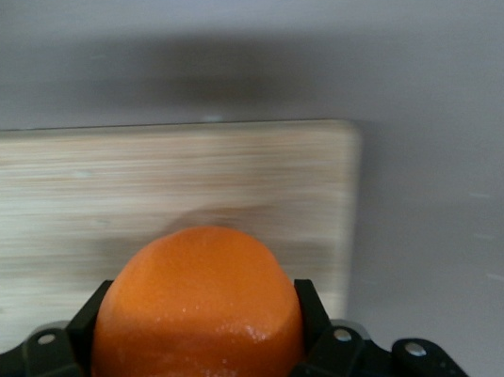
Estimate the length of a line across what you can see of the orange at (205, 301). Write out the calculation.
Physical span ≈ 6.5 cm
Edge pixels: (103, 301), (298, 301)
Span in the image = 298 - 103 = 195 px
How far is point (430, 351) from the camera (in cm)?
9.9
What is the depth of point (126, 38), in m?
0.148
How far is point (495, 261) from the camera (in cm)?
18.8
